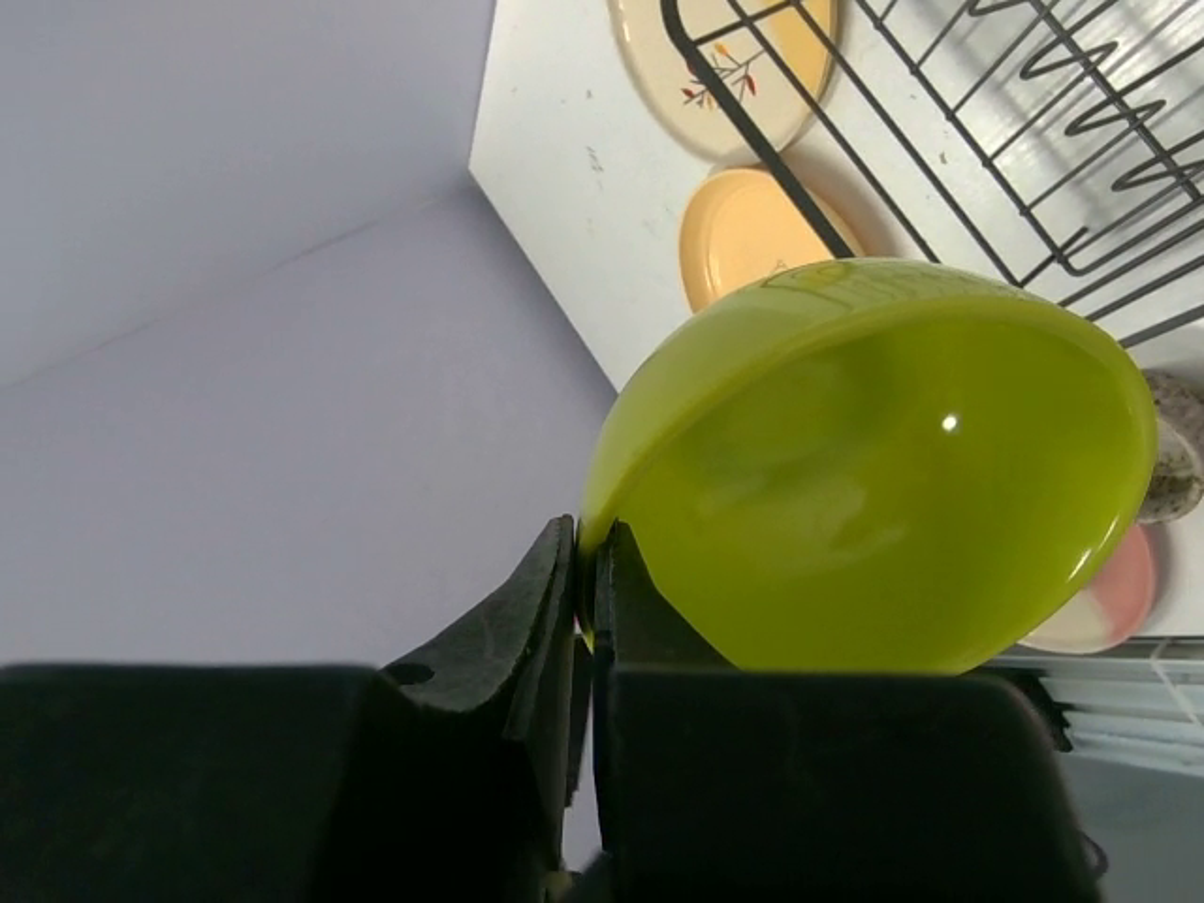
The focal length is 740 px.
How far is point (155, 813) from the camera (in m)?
0.030
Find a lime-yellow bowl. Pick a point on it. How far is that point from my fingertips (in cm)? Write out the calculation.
Where the fingertips would meet: at (590, 539), depth ~ 14.9 cm
Lime-yellow bowl: at (885, 473), depth ~ 18.8 cm
Forward = object depth - fingertip depth = 18.8 - 14.9 = 3.9 cm
Right of the fingertips ~ 7.4 cm
Down from the fingertips ~ -1.2 cm
Total distance = sqrt(forward**2 + right**2 + down**2) = sqrt(3.9**2 + 7.4**2 + (-1.2)**2) = 8.5 cm
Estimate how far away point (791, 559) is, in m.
0.193
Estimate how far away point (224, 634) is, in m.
0.770
